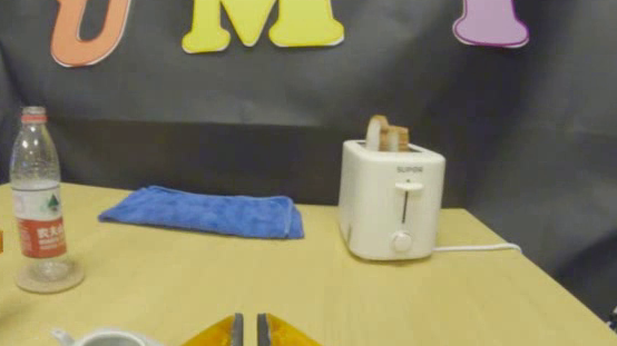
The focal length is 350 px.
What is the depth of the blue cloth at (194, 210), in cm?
65.5
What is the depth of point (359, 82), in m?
0.630
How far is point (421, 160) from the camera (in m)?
0.420
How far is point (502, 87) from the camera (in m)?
0.530
